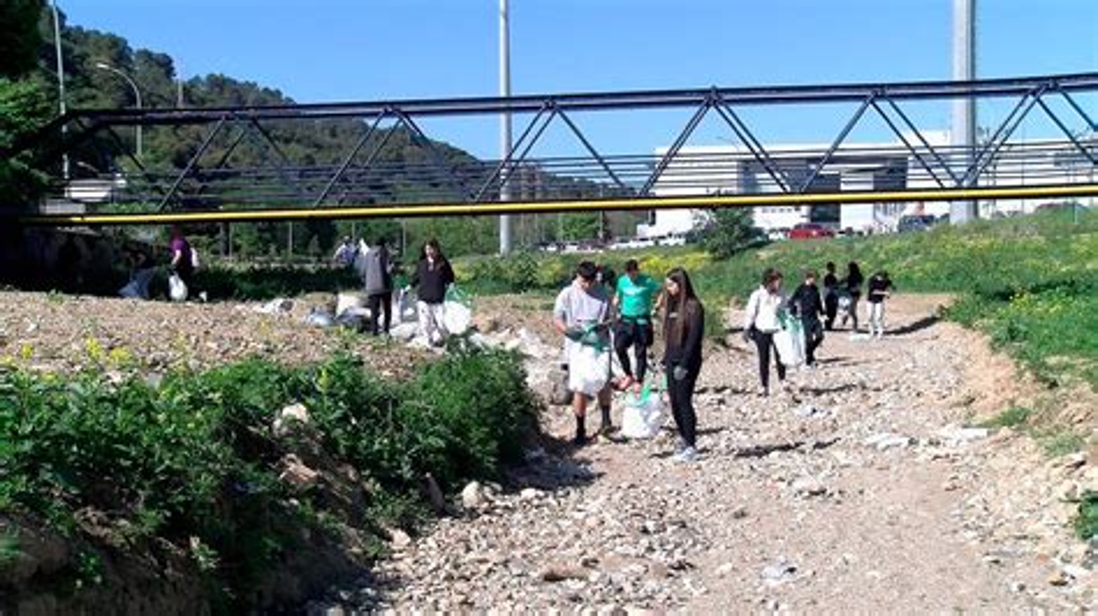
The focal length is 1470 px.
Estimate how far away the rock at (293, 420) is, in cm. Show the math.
Opposite edges: (271, 428), (310, 413)
Real size ~ 27.6 cm
Size in the image = sqrt((310 - 271)**2 + (428 - 413)**2) = 42 px
Distance from the camera = focal length * real size / size in the image = 1470 * 27.6 / 42 = 966.0 cm
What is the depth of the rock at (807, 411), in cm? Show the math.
Opposite edges: (791, 411), (827, 411)
Real size ~ 39.8 cm
Size in the image = 827 - 791 = 36 px
Distance from the camera = focal length * real size / size in the image = 1470 * 39.8 / 36 = 1625.2 cm
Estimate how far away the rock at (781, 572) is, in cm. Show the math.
Opposite edges: (761, 577), (796, 568)
Real size ~ 22.7 cm
Size in the image = sqrt((796 - 761)**2 + (577 - 568)**2) = 36 px
Distance from the camera = focal length * real size / size in the image = 1470 * 22.7 / 36 = 926.9 cm
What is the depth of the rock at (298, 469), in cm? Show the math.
Opposite edges: (281, 458), (317, 485)
Real size ~ 27.9 cm
Size in the image = sqrt((317 - 281)**2 + (485 - 458)**2) = 45 px
Distance from the camera = focal length * real size / size in the image = 1470 * 27.9 / 45 = 911.4 cm
